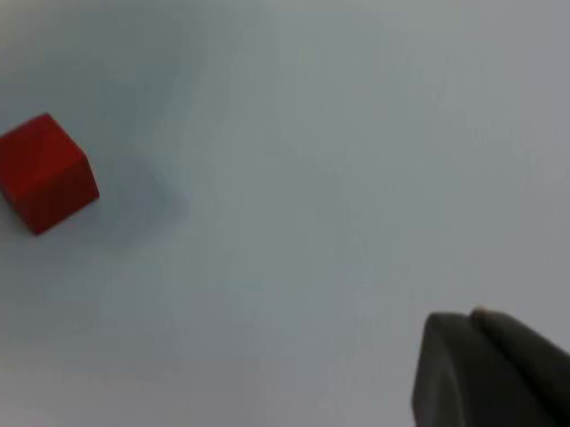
* **the cube at [40, 172] grasp width:** 5.5 centimetres.
* **depth reading for the cube at [40, 172]:** 41.6 centimetres.
